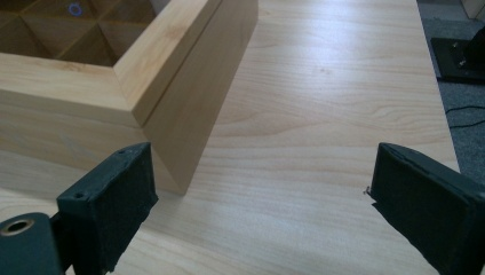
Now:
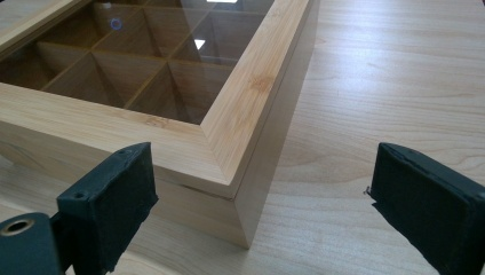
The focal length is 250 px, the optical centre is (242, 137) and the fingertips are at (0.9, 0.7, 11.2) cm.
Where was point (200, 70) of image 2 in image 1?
[130, 29]
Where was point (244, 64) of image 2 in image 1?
[161, 19]
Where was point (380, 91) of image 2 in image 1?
[321, 56]
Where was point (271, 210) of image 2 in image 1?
[207, 161]
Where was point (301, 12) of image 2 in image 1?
out of view
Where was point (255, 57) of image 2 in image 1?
[173, 13]
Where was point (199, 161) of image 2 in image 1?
[107, 95]
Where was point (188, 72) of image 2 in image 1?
[118, 32]
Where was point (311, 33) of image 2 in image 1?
[250, 4]
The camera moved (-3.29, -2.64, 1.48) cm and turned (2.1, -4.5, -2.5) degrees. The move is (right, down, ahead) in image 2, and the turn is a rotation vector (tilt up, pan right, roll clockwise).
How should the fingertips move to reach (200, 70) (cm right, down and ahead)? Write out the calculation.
Match in image 1: (130, 29)
Lens distortion: small
Corrected for the turn = (130, 29) rotated by (-2.1, 4.5, 2.5) degrees = (159, 39)
Disparity in x = 159 − 200 = -41 px
Pixels from centre = 159 − 242 = -83 px
Depth = (focal length × move right − pixels from centre × move ahead) / disparity = (250 × (-3.29) − (-83) × 1.48) / (-41) = (-822.5 − (-122.84)) / (-41) = -699.66 / (-41) = 17.1 cm
Right of the camera = (x − centre x) × depth / focal length = (200 − 242) × 17.1 / 250 = -2.9 cm
Down from the camera = (y − centre y) × depth / focal length = (70 − 137) × 17.1 / 250 = -4.6 cm
From the fingertips = (right, down, depth) − fingertips = (-2.9, -4.6, 17.1) − (0.9, 0.7, 11.2) = (-3.8, -5.3, 5.9) cm
Would closing now pinch that exact spot? no
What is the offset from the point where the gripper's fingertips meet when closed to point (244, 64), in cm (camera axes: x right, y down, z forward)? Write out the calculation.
Match in image 1: (161, 19)
Lens distortion: small
Corrected for the turn = (161, 19) rotated by (-2.1, 4.5, 2.5) degrees = (188, 29)
Disparity in x = 188 − 244 = -56 px
Pixels from centre = 188 − 242 = -54 px
Depth = (focal length × move right − pixels from centre × move ahead) / disparity = (250 × (-3.29) − (-54) × 1.48) / (-56) = (-822.5 − (-79.92)) / (-56) = -742.58 / (-56) = 13.3 cm
Right of the camera = (x − centre x) × depth / focal length = (244 − 242) × 13.3 / 250 = 0.1 cm
Down from the camera = (y − centre y) × depth / focal length = (64 − 137) × 13.3 / 250 = -3.9 cm
From the fingertips = (right, down, depth) − fingertips = (0.1, -3.9, 13.3) − (0.9, 0.7, 11.2) = (-0.8, -4.6, 2.1) cm
Would closing now pinch that exact spot? no
